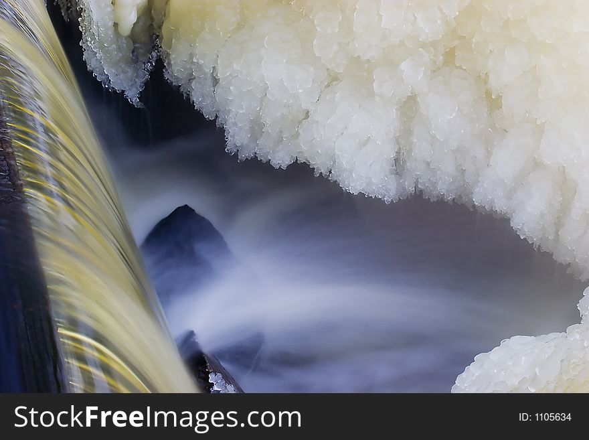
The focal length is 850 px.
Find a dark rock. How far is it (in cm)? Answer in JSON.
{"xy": [183, 253], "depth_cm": 203.8}
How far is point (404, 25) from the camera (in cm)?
174.4
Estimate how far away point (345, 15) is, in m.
1.80
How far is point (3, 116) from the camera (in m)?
1.51
